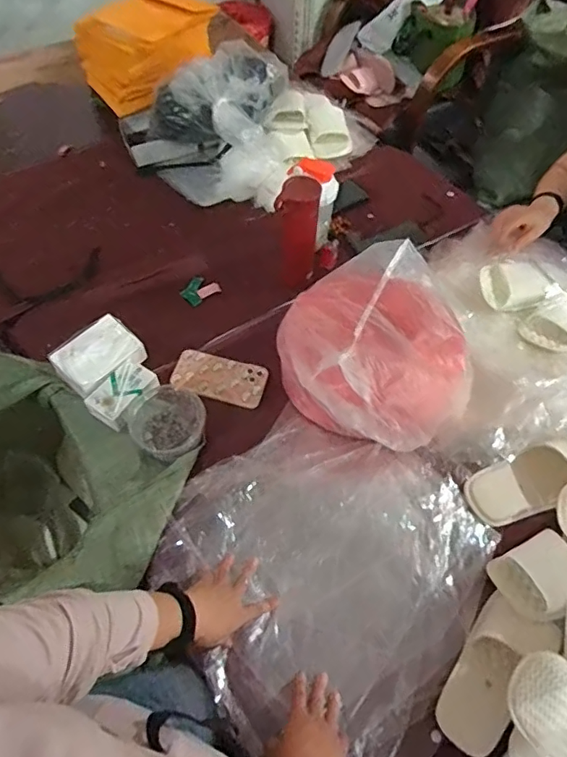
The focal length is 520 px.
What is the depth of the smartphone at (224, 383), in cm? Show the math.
Edge pixels: (175, 366), (264, 390)
True size across the line of sight ~ 16.4 cm
Apparent size = sqrt((264 - 175)**2 + (390 - 366)**2) = 92 px
Distance from the camera = focal length * true size / apparent size = 520 * 16.4 / 92 = 92.7 cm
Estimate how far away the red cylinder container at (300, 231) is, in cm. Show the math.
Edge pixels: (299, 175), (289, 286)
True size across the line of sight ~ 20.9 cm
Apparent size = sqrt((299 - 289)**2 + (286 - 175)**2) = 111 px
Distance from the camera = focal length * true size / apparent size = 520 * 20.9 / 111 = 97.9 cm
